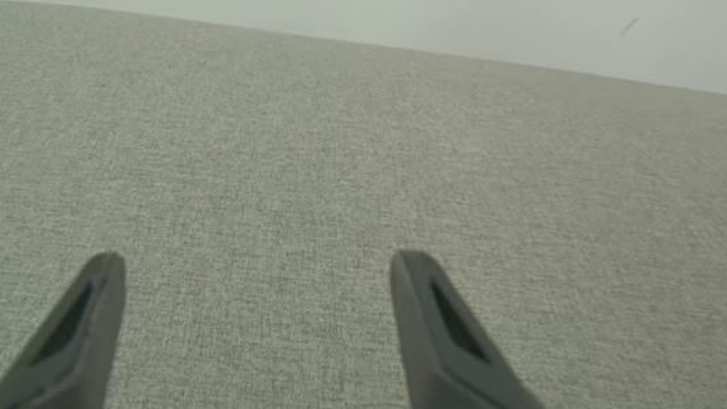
The distance from the camera to pixel (613, 383) comes out to 219 mm.
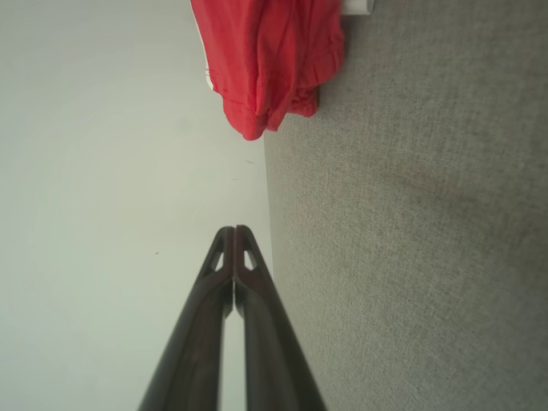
The distance from the camera to pixel (491, 63) comes out to 99 mm.
